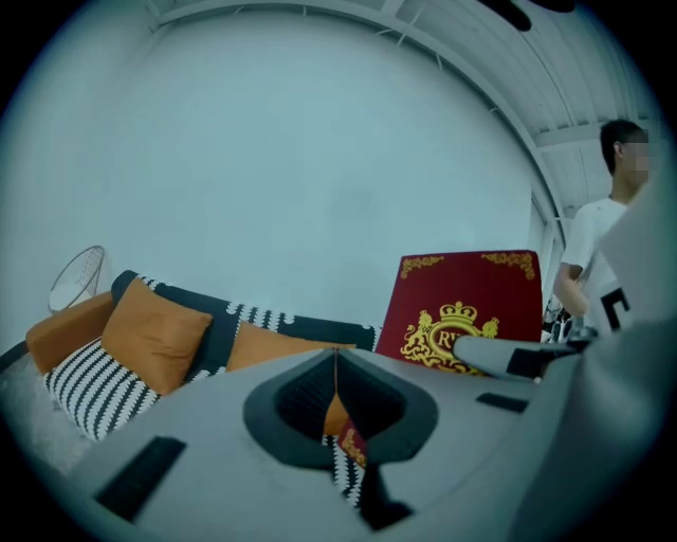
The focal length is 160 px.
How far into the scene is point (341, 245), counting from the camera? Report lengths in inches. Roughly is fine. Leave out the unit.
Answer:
27
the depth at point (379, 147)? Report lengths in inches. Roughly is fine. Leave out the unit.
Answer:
26
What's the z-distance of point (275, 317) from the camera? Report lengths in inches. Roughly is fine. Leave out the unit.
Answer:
26
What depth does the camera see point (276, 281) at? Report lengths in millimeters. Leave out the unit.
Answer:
667
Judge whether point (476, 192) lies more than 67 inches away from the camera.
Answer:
No
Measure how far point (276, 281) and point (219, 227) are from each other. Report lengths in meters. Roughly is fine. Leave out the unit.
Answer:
0.34
